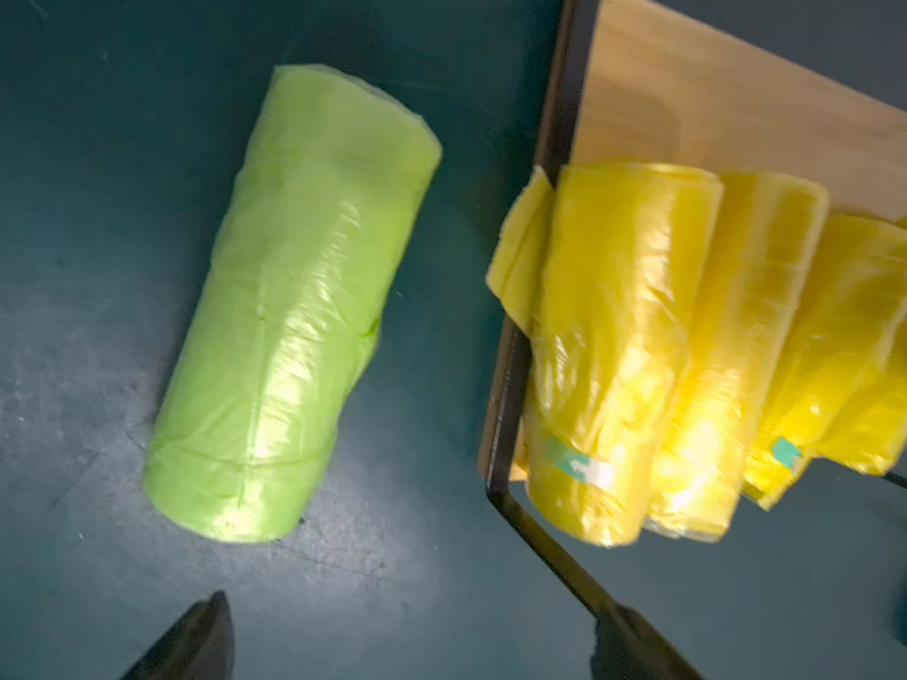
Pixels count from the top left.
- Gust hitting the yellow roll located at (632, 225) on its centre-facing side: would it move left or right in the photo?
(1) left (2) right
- 2
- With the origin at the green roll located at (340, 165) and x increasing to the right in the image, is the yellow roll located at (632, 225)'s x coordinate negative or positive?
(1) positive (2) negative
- 1
